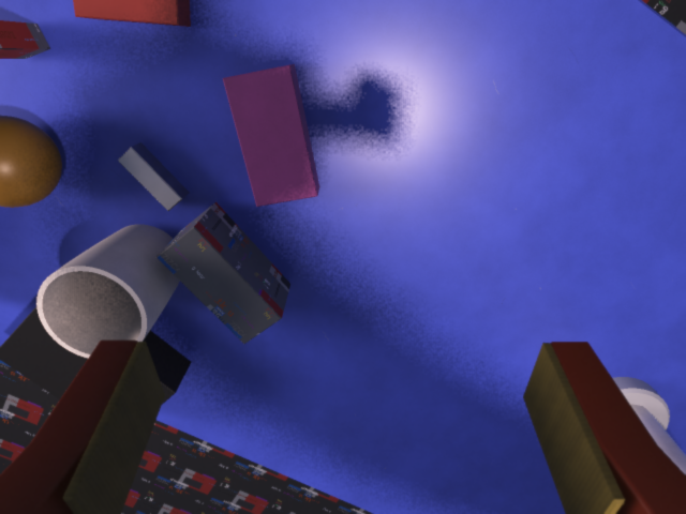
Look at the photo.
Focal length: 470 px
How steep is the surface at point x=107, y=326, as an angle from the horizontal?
88°
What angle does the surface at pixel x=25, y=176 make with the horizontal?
50°
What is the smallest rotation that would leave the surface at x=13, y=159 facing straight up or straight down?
43°
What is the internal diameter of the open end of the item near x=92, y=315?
6.9 cm
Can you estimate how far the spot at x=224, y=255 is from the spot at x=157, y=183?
8.2 cm
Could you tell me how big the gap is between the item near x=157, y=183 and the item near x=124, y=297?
2.7 cm
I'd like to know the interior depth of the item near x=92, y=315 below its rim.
8.6 cm
